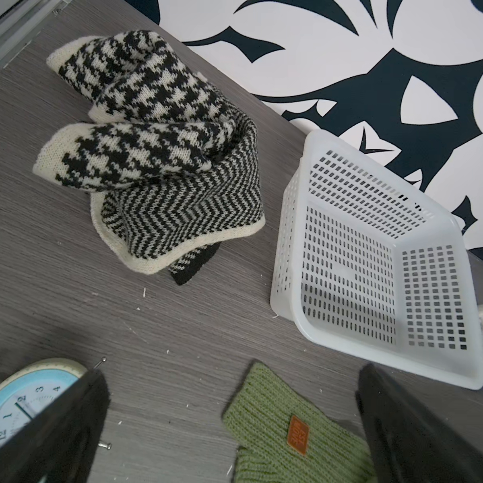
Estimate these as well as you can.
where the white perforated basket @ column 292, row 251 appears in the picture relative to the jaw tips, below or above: above
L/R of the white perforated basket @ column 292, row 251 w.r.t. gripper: right
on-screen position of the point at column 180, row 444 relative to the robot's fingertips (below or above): below
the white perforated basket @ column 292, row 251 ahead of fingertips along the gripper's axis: 8 in
